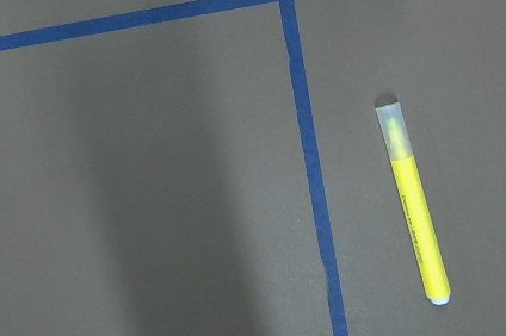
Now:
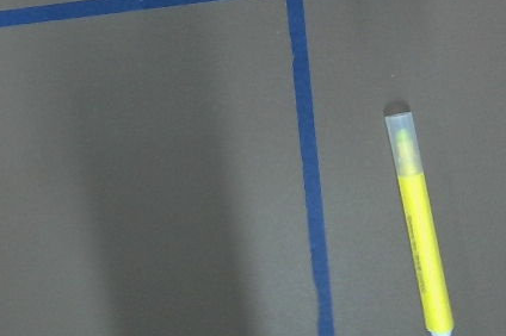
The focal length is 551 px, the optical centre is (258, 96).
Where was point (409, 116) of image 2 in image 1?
[397, 106]
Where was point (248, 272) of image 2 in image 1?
[262, 256]
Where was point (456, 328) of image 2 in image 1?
[453, 294]
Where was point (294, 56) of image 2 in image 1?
[290, 58]
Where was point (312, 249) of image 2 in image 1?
[317, 232]
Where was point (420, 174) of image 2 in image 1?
[411, 157]
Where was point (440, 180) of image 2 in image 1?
[429, 161]
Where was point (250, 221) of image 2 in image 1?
[260, 209]
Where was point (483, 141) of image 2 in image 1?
[465, 123]
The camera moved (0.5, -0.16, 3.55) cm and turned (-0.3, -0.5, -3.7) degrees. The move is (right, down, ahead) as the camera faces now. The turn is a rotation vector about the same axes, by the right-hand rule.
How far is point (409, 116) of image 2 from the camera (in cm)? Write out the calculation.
Match in image 1: (397, 106)
Lens distortion: small
With the camera's turn undone = (397, 106) rotated by (0.3, 0.5, 3.7) degrees = (401, 112)
Shift in x = 401 − 409 = -8 px, too small to triangulate
Depth ≈ 32.7 cm
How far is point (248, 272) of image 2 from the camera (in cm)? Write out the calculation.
Match in image 1: (262, 256)
Lens distortion: small
With the camera's turn undone = (262, 256) rotated by (0.3, 0.5, 3.7) degrees = (257, 253)
Shift in y = 253 − 272 = -19 px
Pixels from centre = 253 − 96 = 157 px
Depth = (focal length × move down − pixels from centre × move ahead) / shift = (551 × (-0.16) − 157 × 3.55) / (-19) = (-88.16 − 557.35) / (-19) = -645.51 / (-19) = 34.0 cm
